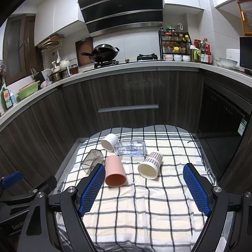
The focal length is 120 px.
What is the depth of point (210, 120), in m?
0.84
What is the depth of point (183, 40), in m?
0.96
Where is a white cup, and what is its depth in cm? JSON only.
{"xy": [109, 142], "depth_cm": 50.3}
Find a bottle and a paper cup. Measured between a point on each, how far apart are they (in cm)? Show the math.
Bottle: pixel (130, 148), depth ≈ 46.6 cm
Paper cup: pixel (150, 167), depth ≈ 37.8 cm
Difference across the image ≈ 8.9 cm
Depth difference = 46.6 − 37.8 = 8.8 cm
Total distance = √(difference across the image² + depth difference²) = √(8.9² + 8.8²) = 12.5 cm
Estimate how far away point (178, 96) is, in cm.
99.9
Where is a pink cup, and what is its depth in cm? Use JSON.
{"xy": [114, 170], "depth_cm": 35.9}
